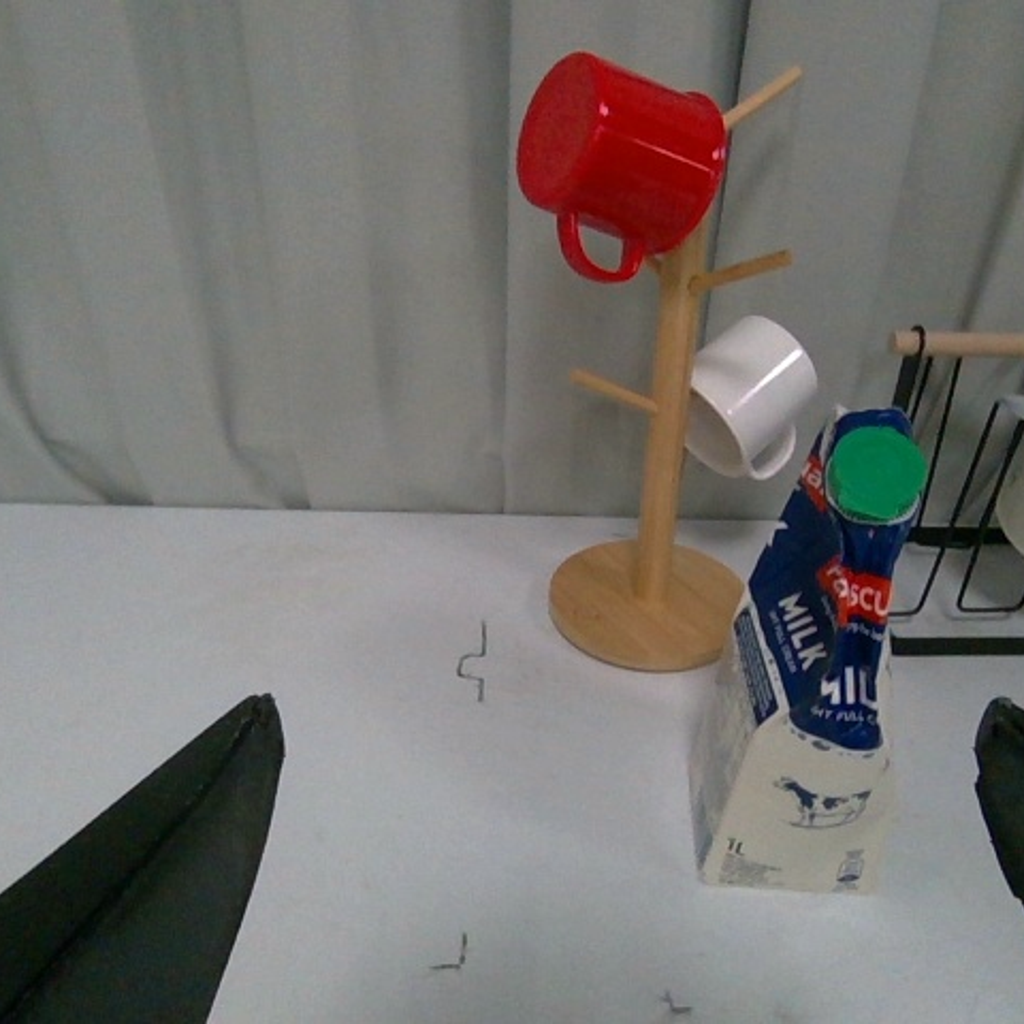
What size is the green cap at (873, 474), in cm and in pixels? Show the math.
Actual size ≈ 3.1 cm
Endpoints: (826, 474), (926, 474)
Size in pixels = 926 − 826 = 100 px
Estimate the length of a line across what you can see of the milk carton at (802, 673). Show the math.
Actual size ≈ 19.3 cm
Endpoints: (782, 885), (825, 431)
Size in pixels = √((825 − 782)² + (885 − 431)²) = 456 px
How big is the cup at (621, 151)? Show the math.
Actual size ≈ 8.2 cm
Endpoints: (578, 269), (648, 79)
Size in pixels = √((648 − 578)² + (269 − 79)²) = 202 px
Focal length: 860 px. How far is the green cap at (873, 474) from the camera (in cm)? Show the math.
Distance = focal length × actual size / size in pixels = 860 × 3.1 / 100 = 26.7 cm
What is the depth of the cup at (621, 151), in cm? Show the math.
Distance = focal length × actual size / size in pixels = 860 × 8.2 / 202 = 34.9 cm
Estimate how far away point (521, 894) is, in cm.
36.9
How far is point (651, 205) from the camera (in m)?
0.370
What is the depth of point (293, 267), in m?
0.503
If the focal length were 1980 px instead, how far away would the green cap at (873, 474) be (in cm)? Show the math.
Distance = focal length × actual size / size in pixels = 1980 × 3.1 / 100 = 61.4 cm
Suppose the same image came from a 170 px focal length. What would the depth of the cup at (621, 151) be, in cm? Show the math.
Distance = focal length × actual size / size in pixels = 170 × 8.2 / 202 = 6.9 cm
